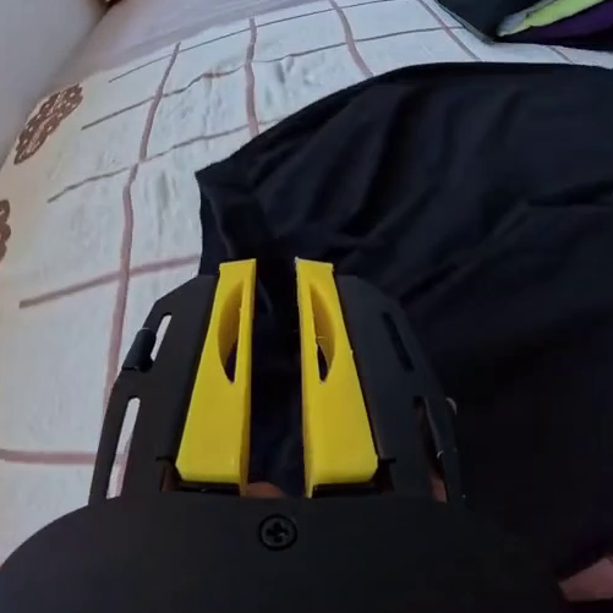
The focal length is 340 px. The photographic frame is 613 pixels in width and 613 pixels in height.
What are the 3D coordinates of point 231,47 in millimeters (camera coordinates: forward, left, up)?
(666, 166, 626)

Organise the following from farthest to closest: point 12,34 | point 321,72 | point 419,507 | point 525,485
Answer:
point 12,34 → point 321,72 → point 525,485 → point 419,507

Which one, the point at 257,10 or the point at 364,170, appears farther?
the point at 257,10

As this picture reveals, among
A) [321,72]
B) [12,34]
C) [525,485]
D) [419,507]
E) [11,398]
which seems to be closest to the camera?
[419,507]

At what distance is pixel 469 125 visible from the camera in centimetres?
40.1

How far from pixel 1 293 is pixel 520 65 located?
1.01 m

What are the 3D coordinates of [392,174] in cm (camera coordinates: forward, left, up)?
(37.9, -10.4, 15.2)

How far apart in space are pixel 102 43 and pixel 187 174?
113.9 cm

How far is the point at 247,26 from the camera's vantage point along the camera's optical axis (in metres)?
0.72

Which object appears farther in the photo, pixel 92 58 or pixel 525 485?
pixel 92 58

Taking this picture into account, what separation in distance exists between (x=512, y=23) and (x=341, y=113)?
514mm

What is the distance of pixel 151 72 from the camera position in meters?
0.69

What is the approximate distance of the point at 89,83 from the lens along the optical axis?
0.76 meters

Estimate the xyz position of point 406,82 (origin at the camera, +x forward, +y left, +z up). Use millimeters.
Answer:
(444, -163, 333)

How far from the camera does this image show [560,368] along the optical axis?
0.25 m

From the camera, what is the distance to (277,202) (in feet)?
1.27

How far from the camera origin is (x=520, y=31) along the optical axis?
0.51 m

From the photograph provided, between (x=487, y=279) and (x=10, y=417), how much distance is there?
605mm

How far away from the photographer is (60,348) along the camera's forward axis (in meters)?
0.39

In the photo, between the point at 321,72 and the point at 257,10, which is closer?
the point at 321,72

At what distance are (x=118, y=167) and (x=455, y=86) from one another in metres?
0.60

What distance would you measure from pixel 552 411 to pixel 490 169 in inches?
10.69

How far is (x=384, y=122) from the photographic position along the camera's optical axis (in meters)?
0.40
